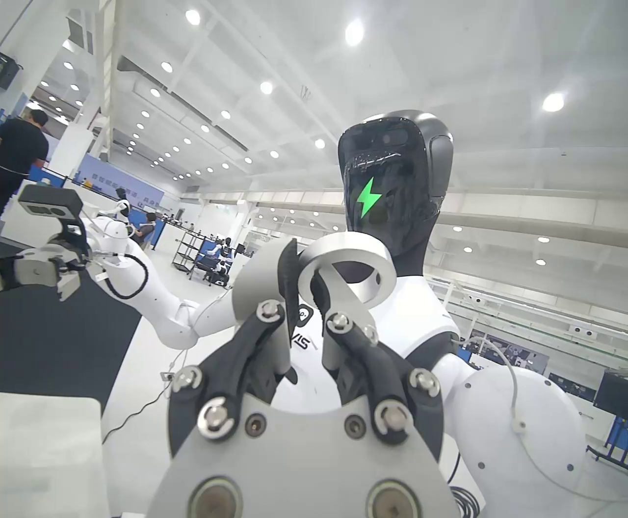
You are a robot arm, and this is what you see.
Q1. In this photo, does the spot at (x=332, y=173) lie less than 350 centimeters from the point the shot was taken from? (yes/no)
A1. No

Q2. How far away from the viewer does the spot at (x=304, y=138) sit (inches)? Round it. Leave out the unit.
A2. 239

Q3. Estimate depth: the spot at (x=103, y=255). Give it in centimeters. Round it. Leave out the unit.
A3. 40

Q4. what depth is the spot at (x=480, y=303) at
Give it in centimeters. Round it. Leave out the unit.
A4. 709

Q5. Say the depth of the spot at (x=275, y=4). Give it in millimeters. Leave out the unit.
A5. 3404

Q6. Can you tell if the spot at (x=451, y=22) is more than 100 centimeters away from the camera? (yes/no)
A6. Yes

